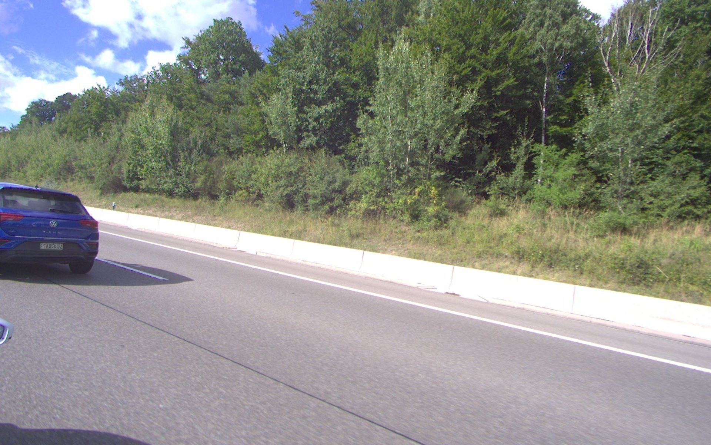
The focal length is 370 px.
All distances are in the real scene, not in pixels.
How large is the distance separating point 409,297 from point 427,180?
10494 mm

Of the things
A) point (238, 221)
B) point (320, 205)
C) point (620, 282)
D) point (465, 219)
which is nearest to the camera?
point (620, 282)

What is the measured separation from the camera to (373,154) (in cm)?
1963

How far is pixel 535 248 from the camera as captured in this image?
15.1m

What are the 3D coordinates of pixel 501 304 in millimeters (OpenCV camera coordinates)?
(4162, 1996, 10518)

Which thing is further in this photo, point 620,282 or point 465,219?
point 465,219

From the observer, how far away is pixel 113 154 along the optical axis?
39.2 metres

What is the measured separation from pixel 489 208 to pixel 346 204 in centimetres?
790

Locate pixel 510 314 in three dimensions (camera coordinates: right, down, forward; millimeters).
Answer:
(3860, 1986, 9207)

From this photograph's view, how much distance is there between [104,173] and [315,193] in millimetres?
28751

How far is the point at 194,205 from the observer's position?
93.7 feet

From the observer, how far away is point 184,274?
8831 millimetres

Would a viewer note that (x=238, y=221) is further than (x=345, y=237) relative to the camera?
Yes

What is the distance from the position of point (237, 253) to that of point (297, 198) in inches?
322

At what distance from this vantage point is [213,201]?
28.5 m

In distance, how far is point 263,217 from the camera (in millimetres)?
23912

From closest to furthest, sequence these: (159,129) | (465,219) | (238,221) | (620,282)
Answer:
(620,282), (465,219), (238,221), (159,129)

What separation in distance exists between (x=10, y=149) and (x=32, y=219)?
78.0 metres

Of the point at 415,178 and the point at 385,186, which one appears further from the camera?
the point at 415,178

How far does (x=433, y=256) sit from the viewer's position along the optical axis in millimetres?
16558

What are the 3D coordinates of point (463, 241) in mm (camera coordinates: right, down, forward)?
(4959, 428, 17033)

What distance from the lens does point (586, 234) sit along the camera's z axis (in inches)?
604

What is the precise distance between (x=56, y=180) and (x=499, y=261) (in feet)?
175
